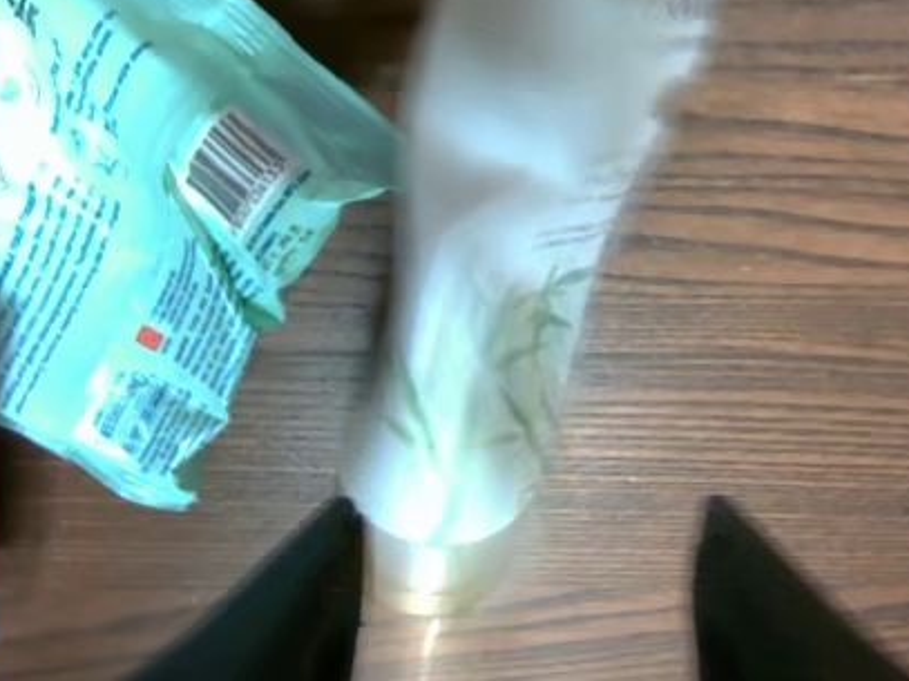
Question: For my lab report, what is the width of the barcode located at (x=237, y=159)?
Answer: 1.4 centimetres

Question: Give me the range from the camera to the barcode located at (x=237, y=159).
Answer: 12.9 centimetres

